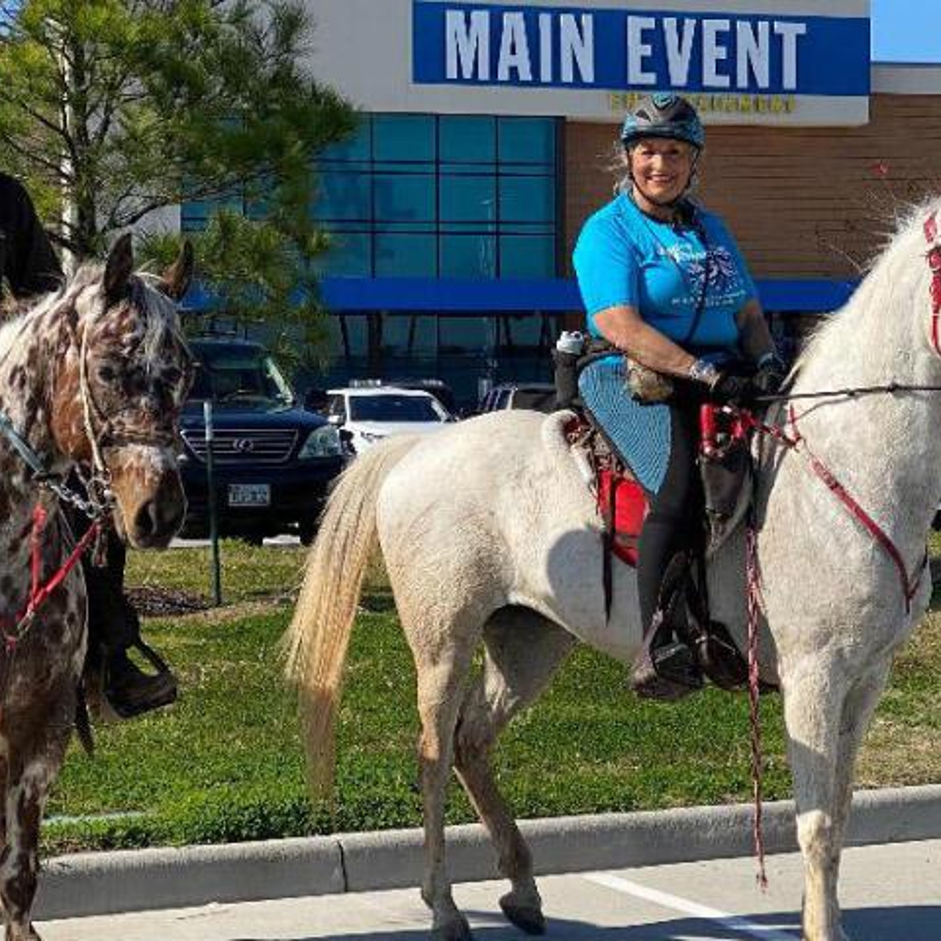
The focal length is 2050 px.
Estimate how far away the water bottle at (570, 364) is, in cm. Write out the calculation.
Edges: (572, 330), (562, 408)
Actual size ≈ 27.1 cm
Size in pixels = √((572 - 562)² + (408 - 330)²) = 79 px
Depth = focal length · actual size / size in pixels = 2050 · 27.1 / 79 = 703.2 cm
